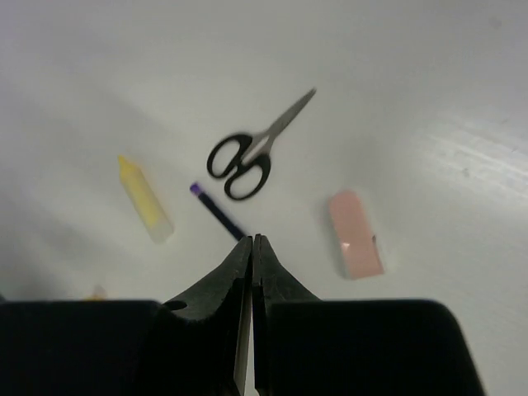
[request] Let's figure out how wide the yellow marker located at (145, 202) is. No need to be exact. Say it as you would aloud.
[reply] two centimetres
[request] How far is the scissors located at (246, 140) away from the dark purple pen located at (235, 231)? No need to be exact. Say it as you would aloud.
[reply] eight centimetres
[request] Estimate the camera's range to the dark purple pen located at (235, 231). No need to be exact. Say it as you would aloud.
[reply] twenty-nine centimetres
